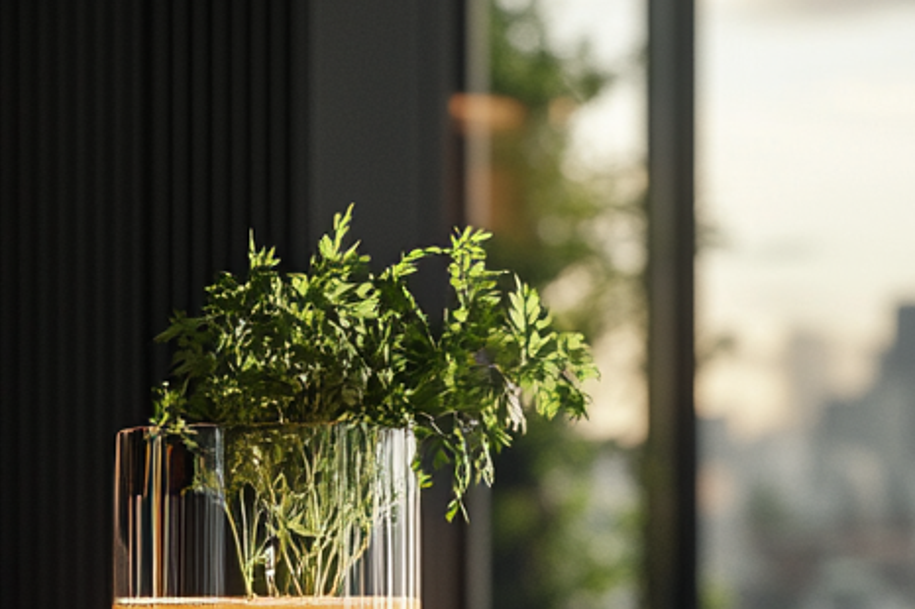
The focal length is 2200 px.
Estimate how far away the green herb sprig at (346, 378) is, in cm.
62.2
